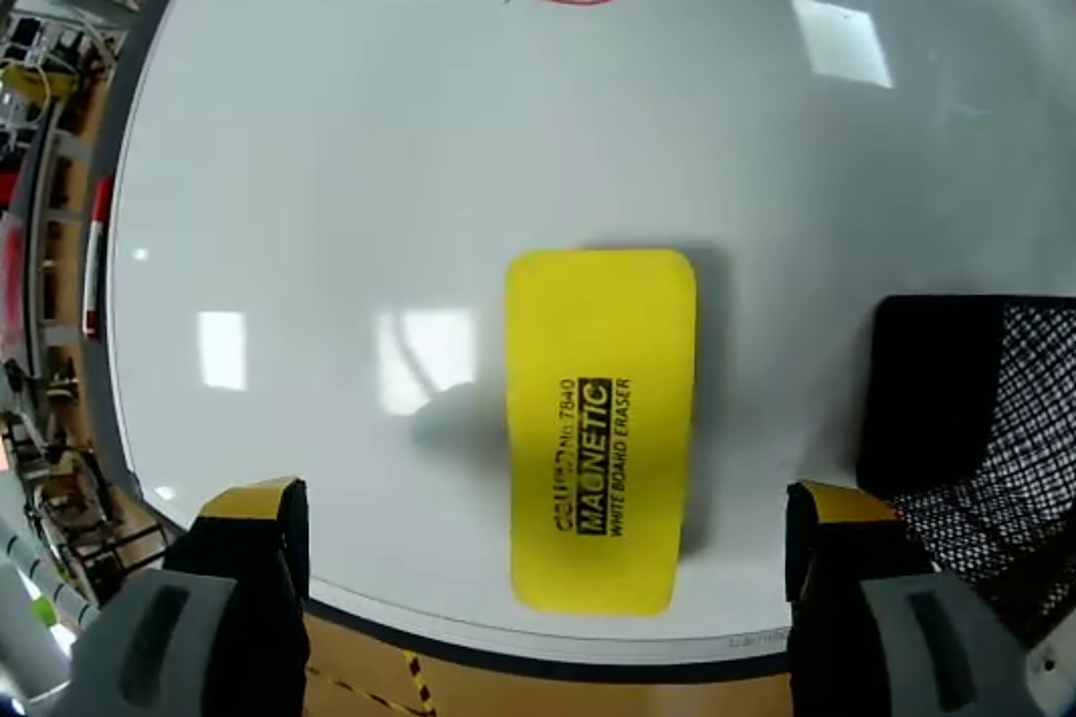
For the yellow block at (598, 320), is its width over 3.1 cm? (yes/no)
yes
